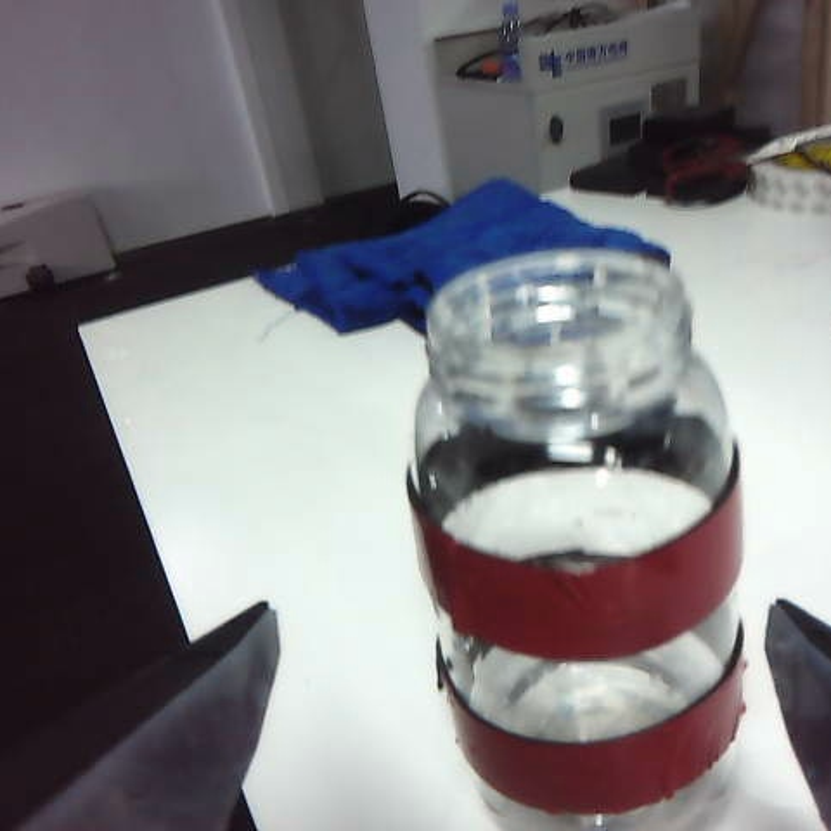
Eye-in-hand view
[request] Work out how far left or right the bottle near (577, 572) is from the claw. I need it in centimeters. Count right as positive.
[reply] 2.0
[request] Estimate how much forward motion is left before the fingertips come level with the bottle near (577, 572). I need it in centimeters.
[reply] 3.3
